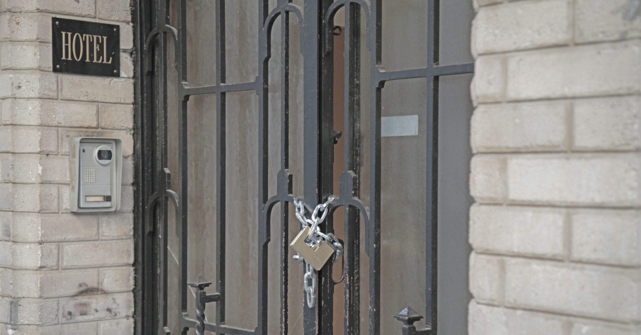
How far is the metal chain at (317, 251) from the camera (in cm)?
392.0
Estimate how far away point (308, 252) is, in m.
3.902
